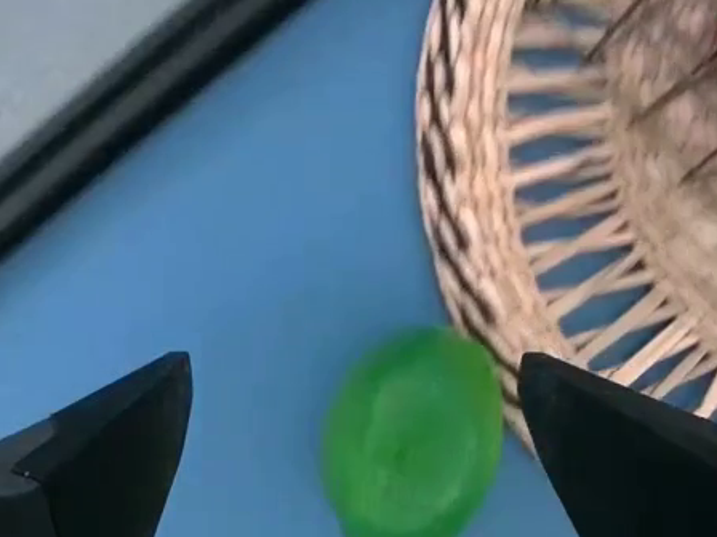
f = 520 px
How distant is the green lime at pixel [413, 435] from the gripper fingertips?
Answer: 2.0in.
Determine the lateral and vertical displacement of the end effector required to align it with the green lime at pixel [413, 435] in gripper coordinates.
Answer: Right 0.8in and down 1.4in.
